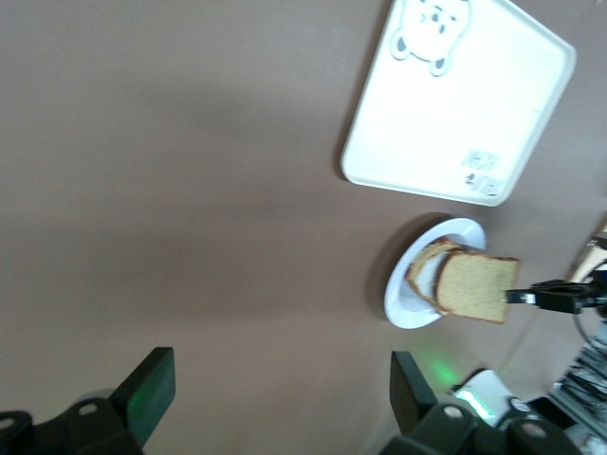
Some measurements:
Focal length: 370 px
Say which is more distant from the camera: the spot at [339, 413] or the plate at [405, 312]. the spot at [339, 413]
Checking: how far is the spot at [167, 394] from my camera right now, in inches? 5.7 inches
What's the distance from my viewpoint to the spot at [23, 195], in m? 0.320 meters
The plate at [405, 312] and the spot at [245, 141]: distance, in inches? 16.1 inches
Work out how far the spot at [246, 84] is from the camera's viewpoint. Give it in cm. 36.7 centimeters
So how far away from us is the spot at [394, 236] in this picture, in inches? 22.7 inches
